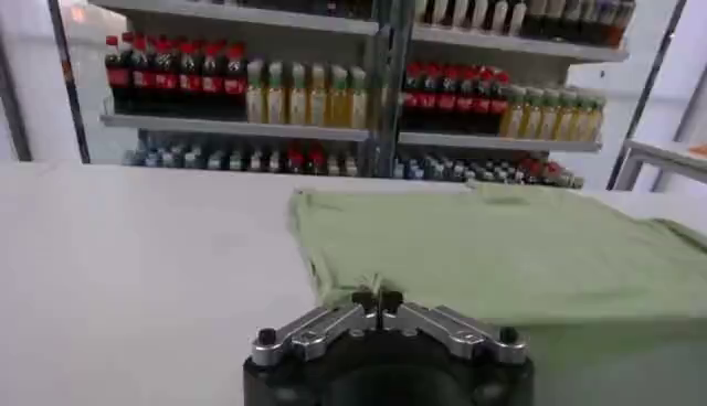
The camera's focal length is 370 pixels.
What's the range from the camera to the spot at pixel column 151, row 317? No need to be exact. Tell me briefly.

That's 30 cm.

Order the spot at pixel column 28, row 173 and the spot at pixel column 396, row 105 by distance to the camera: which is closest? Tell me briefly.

The spot at pixel column 28, row 173, by the look of it.

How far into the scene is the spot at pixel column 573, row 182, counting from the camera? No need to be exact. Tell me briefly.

That's 156 cm.

